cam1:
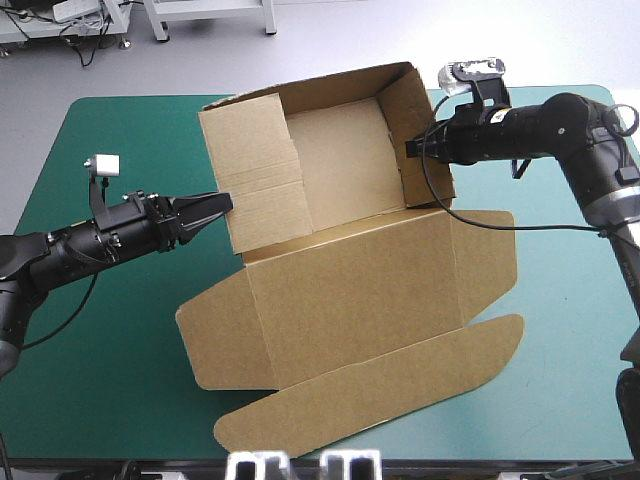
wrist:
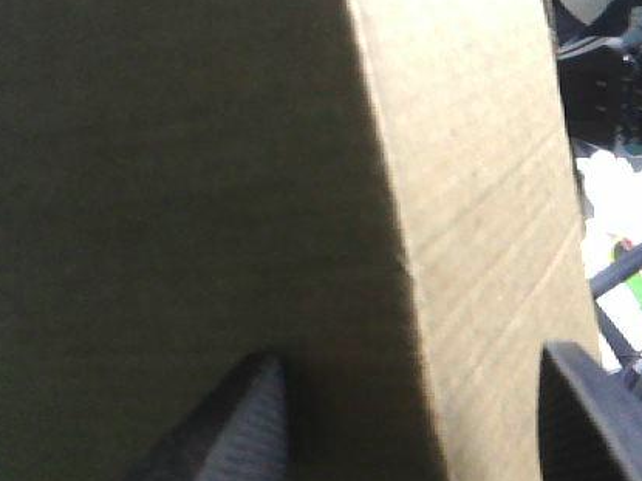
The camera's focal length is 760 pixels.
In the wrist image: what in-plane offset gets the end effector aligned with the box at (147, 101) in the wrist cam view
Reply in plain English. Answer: You point straight at the box at (147, 101) after moving 1.5 in left and 1.8 in up.
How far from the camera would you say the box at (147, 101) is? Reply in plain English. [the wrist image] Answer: The box at (147, 101) is at a depth of 4.4 in.
